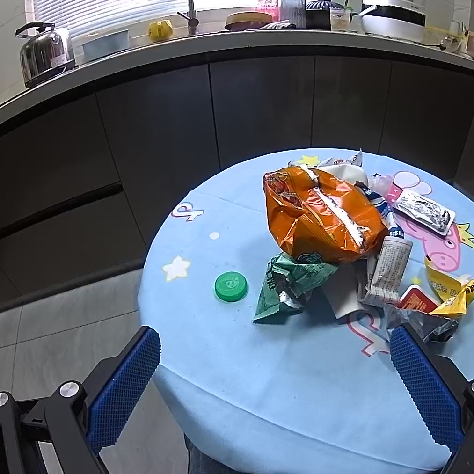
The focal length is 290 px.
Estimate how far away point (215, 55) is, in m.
0.664
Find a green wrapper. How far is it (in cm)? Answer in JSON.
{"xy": [288, 283], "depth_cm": 25.6}
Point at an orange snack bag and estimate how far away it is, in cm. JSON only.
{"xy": [335, 224], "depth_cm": 28.9}
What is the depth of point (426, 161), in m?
1.287
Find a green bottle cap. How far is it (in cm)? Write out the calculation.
Position in the image: (231, 286)
Edges: (214, 286), (247, 286)
Apparent size = 247 - 214 = 33 px
Real size ≈ 3.7 cm
Depth = focal length · real size / apparent size = 290 · 3.7 / 33 = 32.5 cm
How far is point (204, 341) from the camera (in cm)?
27.2
